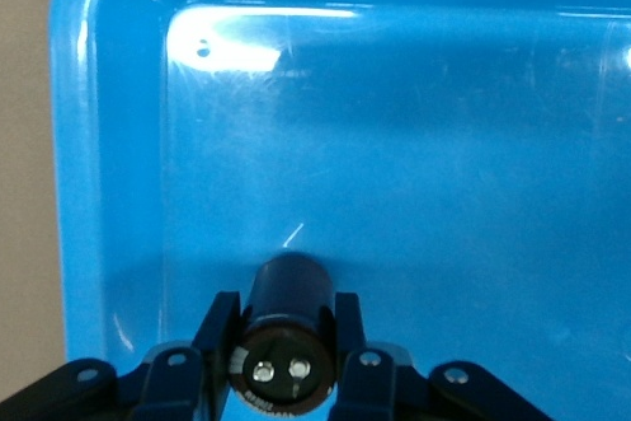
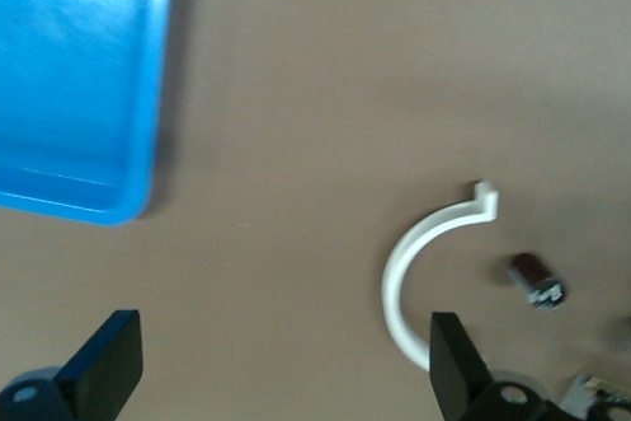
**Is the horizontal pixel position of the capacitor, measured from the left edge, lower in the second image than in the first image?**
No

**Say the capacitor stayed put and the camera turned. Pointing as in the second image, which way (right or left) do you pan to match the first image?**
Right

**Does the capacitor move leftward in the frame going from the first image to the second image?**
No

